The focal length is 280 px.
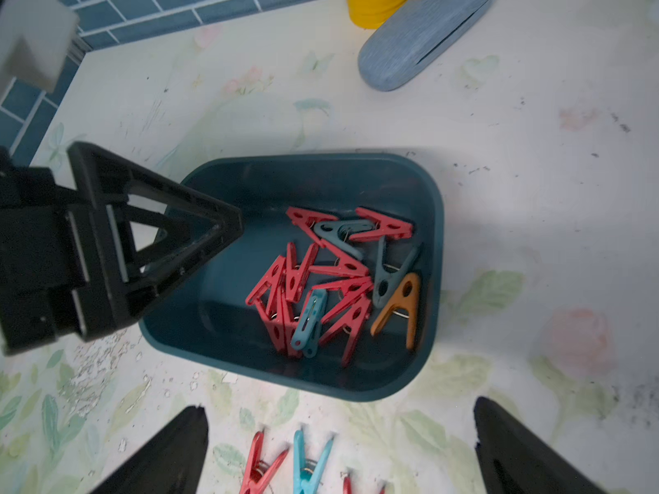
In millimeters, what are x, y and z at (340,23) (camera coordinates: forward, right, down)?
(385, 15, -282)

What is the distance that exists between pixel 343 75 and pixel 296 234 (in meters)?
0.202

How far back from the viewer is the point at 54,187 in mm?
122

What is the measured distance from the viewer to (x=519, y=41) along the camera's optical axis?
0.293 meters

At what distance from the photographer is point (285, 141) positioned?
34.5 cm

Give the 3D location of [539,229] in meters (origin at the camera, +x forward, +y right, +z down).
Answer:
(0.228, 0.173, -0.013)

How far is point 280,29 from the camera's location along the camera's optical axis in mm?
420

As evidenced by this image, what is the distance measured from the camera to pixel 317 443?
223 mm

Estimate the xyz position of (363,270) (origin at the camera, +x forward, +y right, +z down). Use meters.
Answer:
(0.248, 0.031, 0.020)

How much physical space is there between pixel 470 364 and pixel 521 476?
0.518 feet

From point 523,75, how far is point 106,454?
1.795 ft

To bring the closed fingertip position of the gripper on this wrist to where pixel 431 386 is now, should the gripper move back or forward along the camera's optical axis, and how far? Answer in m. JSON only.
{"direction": "forward", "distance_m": 0.120}

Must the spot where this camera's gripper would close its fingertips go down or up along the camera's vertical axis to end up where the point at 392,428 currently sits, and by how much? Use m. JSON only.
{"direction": "down", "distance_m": 0.078}

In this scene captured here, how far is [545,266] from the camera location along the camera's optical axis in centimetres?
21.8

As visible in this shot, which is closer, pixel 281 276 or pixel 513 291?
pixel 513 291

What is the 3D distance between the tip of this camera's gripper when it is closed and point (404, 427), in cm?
15.0

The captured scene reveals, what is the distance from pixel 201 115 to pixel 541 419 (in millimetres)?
492

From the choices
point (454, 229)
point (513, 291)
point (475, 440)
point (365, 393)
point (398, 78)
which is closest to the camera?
point (365, 393)

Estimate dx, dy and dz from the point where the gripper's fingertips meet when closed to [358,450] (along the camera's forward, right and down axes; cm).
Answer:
(12.0, 2.1, 9.6)

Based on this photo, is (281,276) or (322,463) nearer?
(322,463)

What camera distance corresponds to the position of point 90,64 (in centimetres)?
56.2

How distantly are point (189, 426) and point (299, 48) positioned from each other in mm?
436

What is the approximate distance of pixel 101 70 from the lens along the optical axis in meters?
0.541

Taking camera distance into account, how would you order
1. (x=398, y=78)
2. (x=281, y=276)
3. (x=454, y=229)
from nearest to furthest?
(x=454, y=229) → (x=281, y=276) → (x=398, y=78)

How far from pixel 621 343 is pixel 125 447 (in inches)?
17.03

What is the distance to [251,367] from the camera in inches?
7.61

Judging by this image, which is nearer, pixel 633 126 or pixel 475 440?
pixel 475 440
